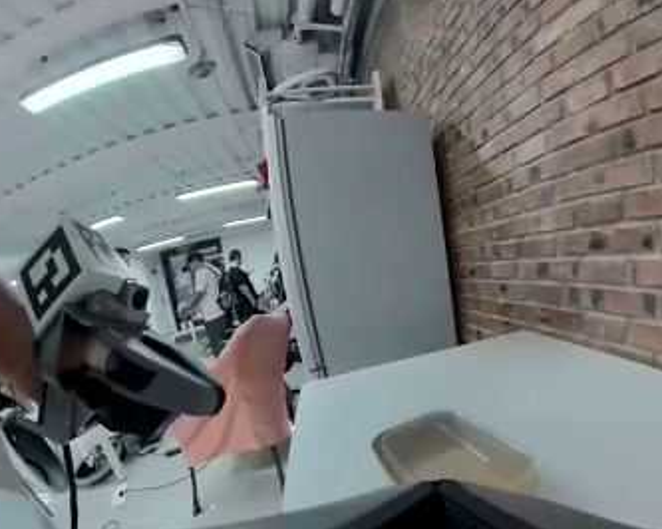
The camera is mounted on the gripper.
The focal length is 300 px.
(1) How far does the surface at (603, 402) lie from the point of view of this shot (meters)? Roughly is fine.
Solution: 0.26
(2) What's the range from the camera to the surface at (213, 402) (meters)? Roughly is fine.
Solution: 0.22
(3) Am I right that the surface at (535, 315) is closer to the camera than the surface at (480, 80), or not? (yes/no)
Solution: yes
